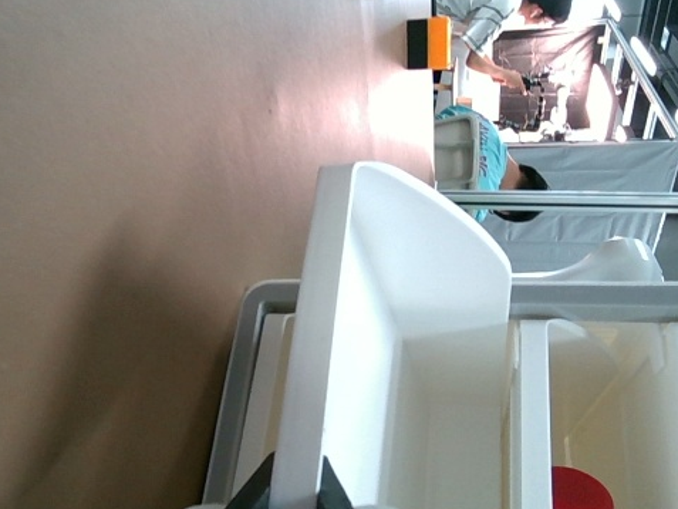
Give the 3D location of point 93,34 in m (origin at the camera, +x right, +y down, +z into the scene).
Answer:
(-0.083, -0.074, 0.186)

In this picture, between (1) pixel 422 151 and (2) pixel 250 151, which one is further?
(1) pixel 422 151

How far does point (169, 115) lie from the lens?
23.3cm

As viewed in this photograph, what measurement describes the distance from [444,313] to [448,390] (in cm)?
7.7

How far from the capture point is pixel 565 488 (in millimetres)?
256

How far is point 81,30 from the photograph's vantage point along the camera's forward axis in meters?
0.181

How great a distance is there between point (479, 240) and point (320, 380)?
0.110 m

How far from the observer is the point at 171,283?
0.772 feet

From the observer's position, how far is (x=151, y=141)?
219mm

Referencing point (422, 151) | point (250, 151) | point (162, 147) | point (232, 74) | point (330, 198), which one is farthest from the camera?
point (422, 151)

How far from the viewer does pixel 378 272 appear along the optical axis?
0.252 meters

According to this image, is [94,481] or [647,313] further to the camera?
[647,313]

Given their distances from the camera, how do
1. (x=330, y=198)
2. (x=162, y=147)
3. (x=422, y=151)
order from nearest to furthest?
(x=330, y=198) < (x=162, y=147) < (x=422, y=151)

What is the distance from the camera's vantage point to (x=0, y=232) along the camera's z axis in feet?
0.494

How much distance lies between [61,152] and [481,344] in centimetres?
21.4

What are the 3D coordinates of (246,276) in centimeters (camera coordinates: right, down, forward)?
(-5.2, 1.3, 30.9)

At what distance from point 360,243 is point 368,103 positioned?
0.424 m

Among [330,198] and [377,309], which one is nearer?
[330,198]

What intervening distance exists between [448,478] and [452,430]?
2.8cm

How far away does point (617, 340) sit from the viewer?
287 mm

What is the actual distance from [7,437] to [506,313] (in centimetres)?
20.9

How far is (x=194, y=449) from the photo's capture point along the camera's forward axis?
255mm

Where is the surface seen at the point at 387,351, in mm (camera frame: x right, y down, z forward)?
(24, 49, 273)
